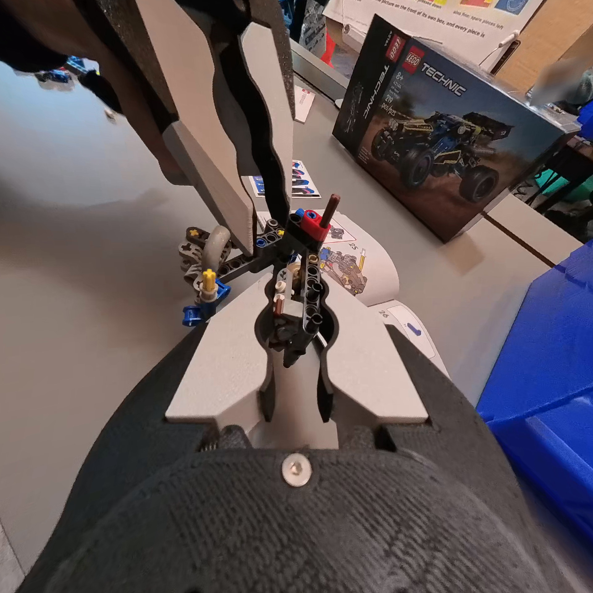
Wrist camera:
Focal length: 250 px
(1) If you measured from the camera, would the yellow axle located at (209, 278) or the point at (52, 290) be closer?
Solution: The yellow axle located at (209, 278)
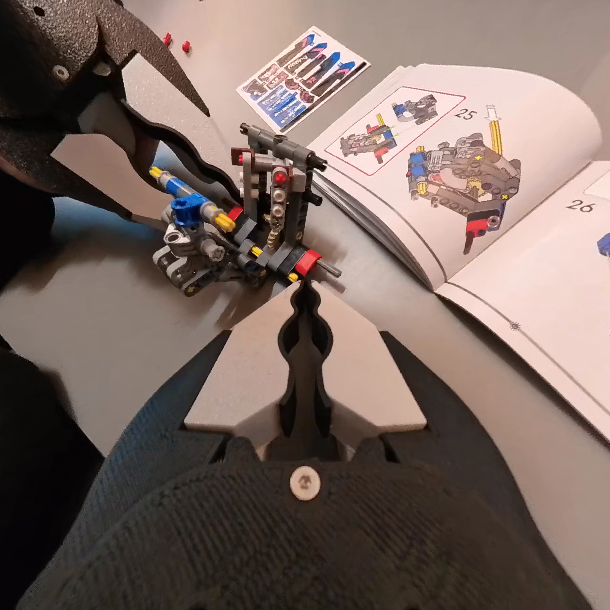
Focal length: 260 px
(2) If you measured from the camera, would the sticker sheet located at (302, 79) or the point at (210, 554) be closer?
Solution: The point at (210, 554)
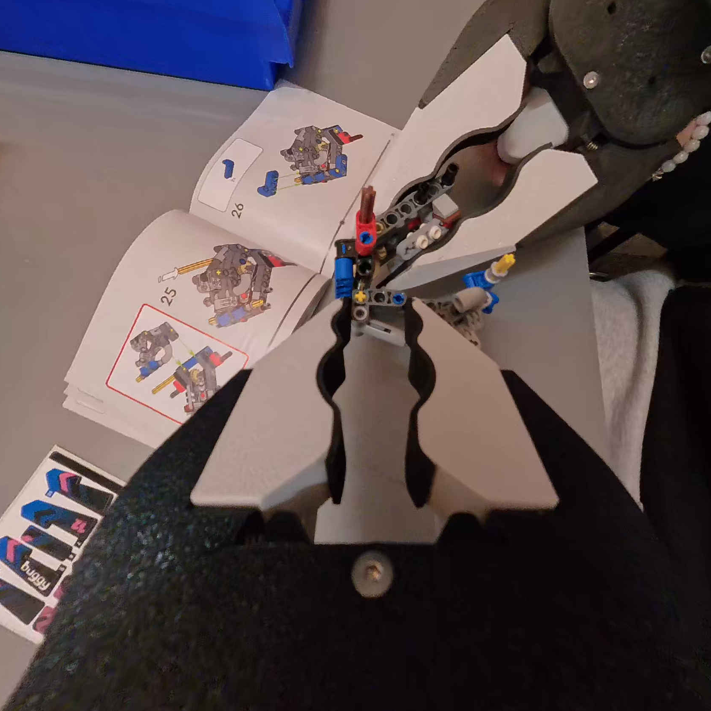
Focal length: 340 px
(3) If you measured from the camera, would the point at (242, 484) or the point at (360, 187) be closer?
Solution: The point at (242, 484)
